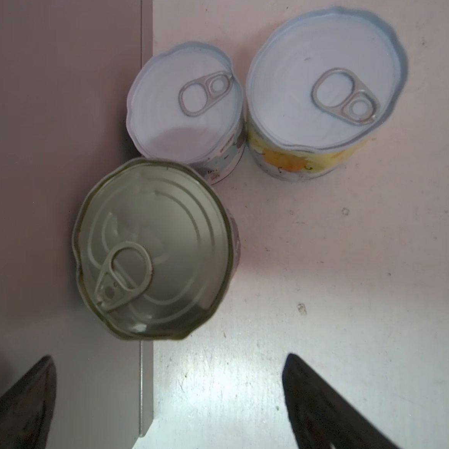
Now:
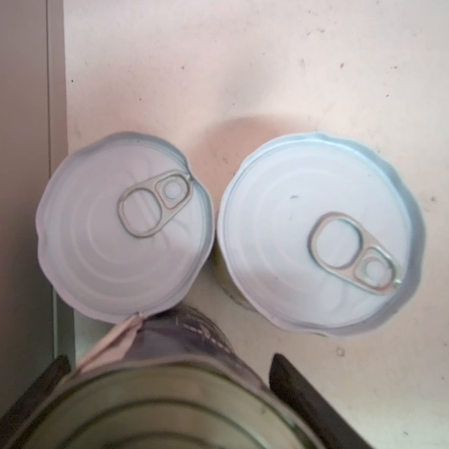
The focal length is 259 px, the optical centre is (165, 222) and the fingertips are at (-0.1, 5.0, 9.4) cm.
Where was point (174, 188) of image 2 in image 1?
[219, 84]
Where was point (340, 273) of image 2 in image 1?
[332, 110]
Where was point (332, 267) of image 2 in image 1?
[327, 107]
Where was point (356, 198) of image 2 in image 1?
[356, 55]
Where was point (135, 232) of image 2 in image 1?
[188, 113]
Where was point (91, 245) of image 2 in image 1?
[159, 119]
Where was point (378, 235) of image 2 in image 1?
[367, 82]
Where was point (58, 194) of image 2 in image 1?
[142, 84]
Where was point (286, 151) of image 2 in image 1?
[307, 24]
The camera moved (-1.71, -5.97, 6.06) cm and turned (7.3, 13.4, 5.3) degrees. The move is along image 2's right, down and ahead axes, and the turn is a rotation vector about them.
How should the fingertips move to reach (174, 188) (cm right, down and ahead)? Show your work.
Same point in image 1: (219, 84)
Lens distortion: small, but non-square pixels can throw off triangulation
Depth by eye ≈ 10.9 cm
Right of the camera = (x − centre x) × depth ÷ focal length = (174 − 165) × 10.9 ÷ 259 = 0.4 cm
Down from the camera = (y − centre y) × depth ÷ focal length = (188 − 222) × 10.9 ÷ 259 = -1.4 cm
Offset = (right, down, depth) − fingertips = (0.4, -1.4, 10.9) − (-0.1, 5.0, 9.4) = (0.5, -6.4, 1.5) cm
Between the fingers? no
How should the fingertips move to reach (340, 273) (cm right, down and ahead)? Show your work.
Same point in image 1: (332, 110)
Lens distortion: small, but non-square pixels can throw off triangulation
Depth by eye ≈ 9.5 cm
Right of the camera = (x − centre x) × depth ÷ focal length = (340 − 165) × 9.5 ÷ 259 = 6.4 cm
Down from the camera = (y − centre y) × depth ÷ focal length = (273 − 222) × 9.5 ÷ 259 = 1.9 cm
Offset = (right, down, depth) − fingertips = (6.4, 1.9, 9.5) − (-0.1, 5.0, 9.4) = (6.5, -3.1, 0.1) cm
Between the fingers? no
